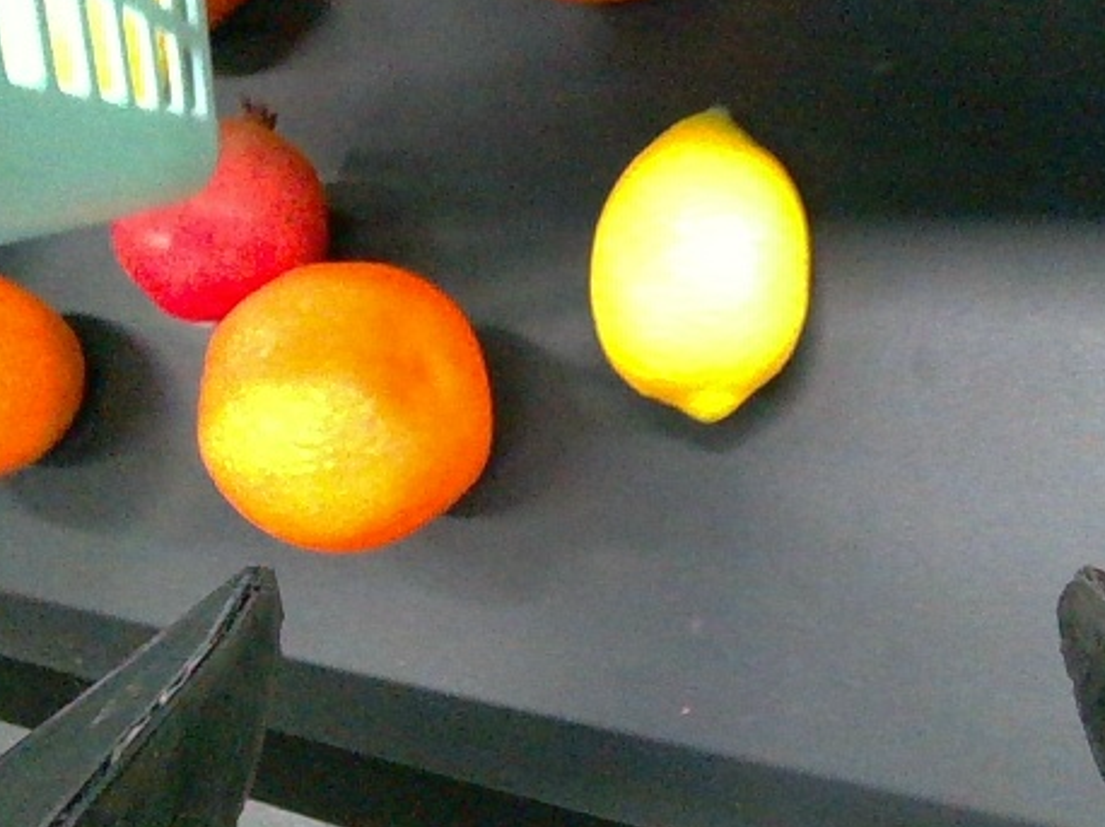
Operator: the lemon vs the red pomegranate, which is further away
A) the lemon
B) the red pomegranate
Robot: B
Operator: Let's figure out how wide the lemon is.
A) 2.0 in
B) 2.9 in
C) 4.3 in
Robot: B
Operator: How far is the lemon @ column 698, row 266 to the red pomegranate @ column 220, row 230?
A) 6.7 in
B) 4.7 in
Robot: A
